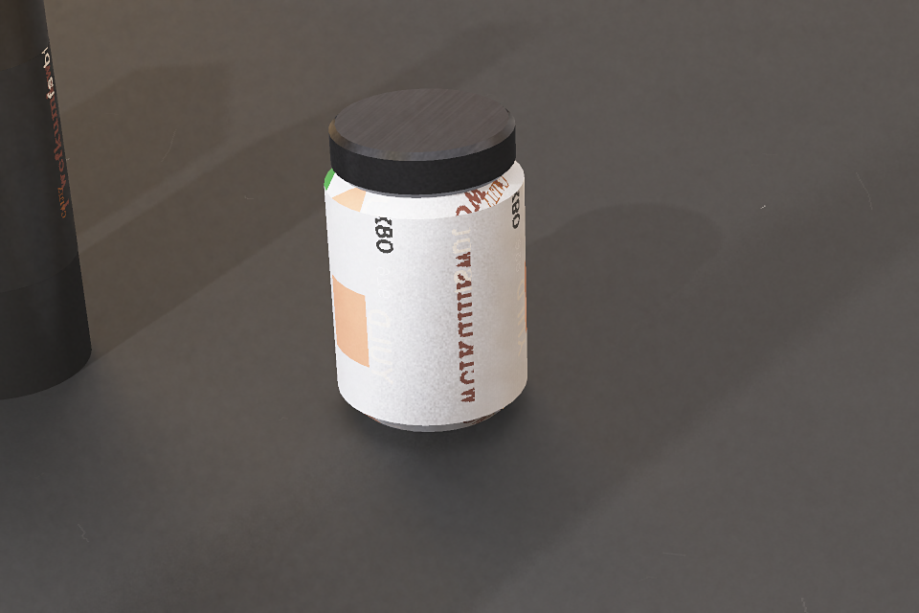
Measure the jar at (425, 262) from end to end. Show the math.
Real span ≈ 11.0 cm
Edges: (422, 89), (429, 431)
Apparent span = √((429 - 422)² + (431 - 89)²) = 342 px
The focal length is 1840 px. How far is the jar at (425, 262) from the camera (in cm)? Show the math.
Distance = focal length × real span / apparent span = 1840 × 11.0 / 342 = 59.2 cm
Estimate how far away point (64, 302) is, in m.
0.627
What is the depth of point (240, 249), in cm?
72.7
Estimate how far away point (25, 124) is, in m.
0.592
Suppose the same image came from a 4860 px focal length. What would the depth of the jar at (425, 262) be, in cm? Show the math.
Distance = focal length × real span / apparent span = 4860 × 11.0 / 342 = 156.3 cm
